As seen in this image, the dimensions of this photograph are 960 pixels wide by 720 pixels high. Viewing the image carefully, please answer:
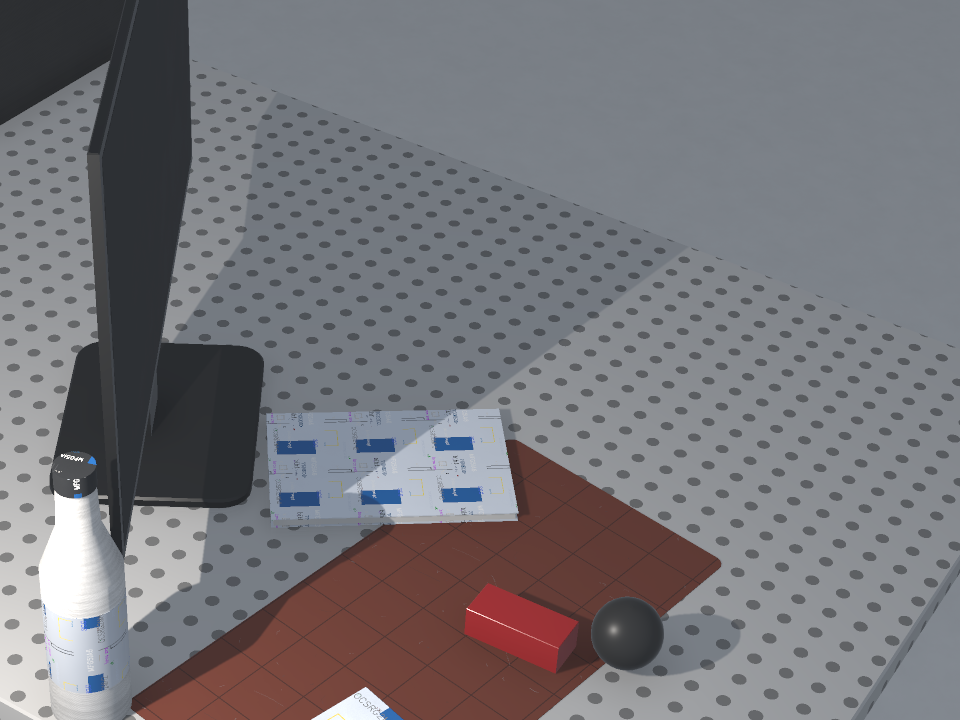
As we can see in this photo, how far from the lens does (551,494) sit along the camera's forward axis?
178.7 cm

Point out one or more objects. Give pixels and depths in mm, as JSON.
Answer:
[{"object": "monitor", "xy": [134, 296], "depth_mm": 1551}, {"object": "ball", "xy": [627, 633], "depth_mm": 1588}]

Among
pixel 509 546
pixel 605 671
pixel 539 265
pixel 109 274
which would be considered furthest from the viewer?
pixel 539 265

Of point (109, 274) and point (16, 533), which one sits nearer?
point (109, 274)

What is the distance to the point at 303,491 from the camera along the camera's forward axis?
1757 millimetres

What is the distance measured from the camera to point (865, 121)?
4.22 m

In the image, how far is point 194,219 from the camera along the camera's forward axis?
209.6 cm

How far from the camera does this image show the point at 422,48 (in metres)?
4.35

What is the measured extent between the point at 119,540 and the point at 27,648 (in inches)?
5.71

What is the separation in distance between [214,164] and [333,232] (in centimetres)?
17.6

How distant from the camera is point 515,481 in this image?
1798mm

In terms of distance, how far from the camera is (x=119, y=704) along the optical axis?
1.54 meters

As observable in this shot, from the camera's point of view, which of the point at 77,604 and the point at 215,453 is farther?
the point at 215,453

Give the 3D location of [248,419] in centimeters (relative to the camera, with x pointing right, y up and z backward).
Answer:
(-20.3, -5.2, -182.9)

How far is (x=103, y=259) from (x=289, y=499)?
1.382 feet

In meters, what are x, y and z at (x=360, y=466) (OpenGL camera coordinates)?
(-0.103, -0.091, -1.788)

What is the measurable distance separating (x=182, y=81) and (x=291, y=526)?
42.6 cm

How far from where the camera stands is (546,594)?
1.69m
